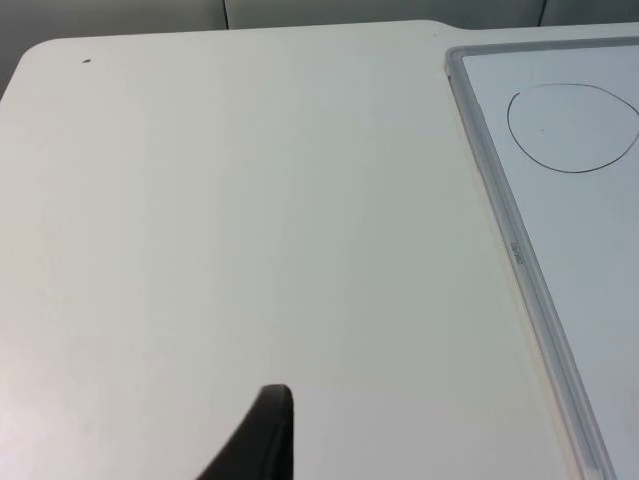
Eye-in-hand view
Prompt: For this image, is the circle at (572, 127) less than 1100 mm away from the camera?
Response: yes

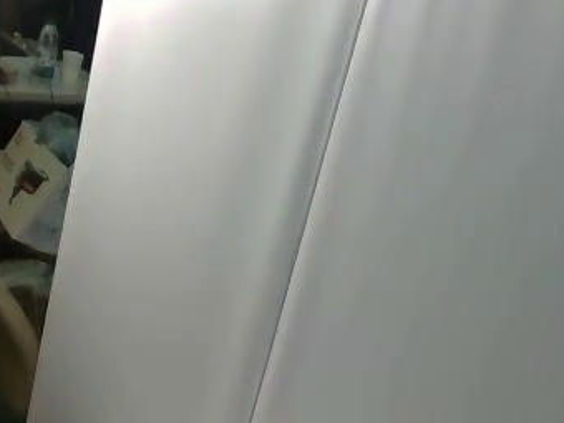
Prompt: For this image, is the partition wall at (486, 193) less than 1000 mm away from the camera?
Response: yes

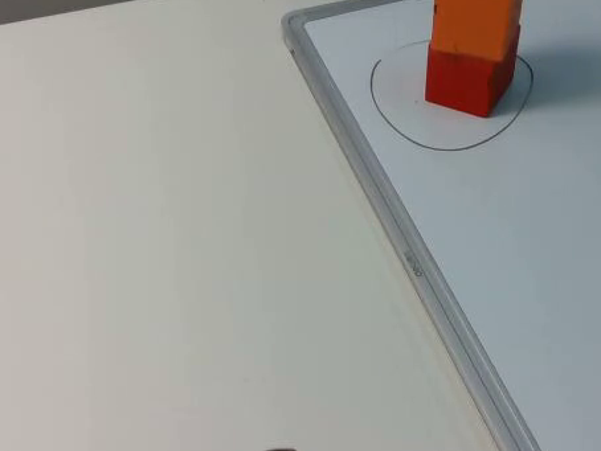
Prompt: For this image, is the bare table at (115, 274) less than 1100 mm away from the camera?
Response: yes

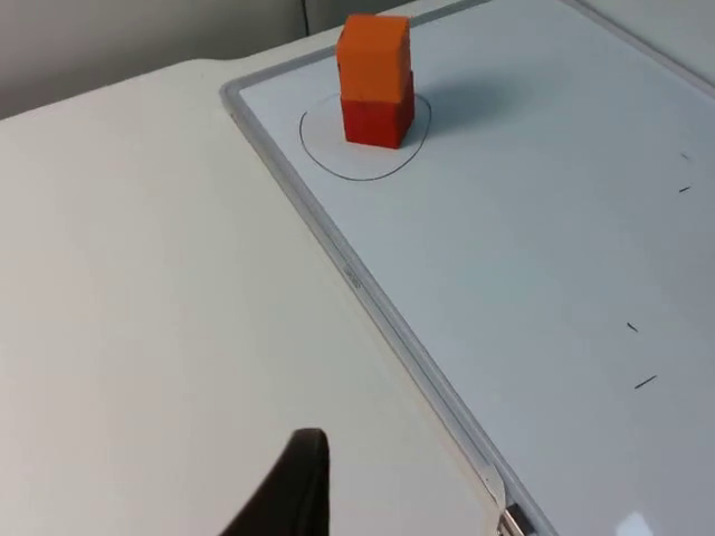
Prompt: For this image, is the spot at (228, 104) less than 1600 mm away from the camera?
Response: yes

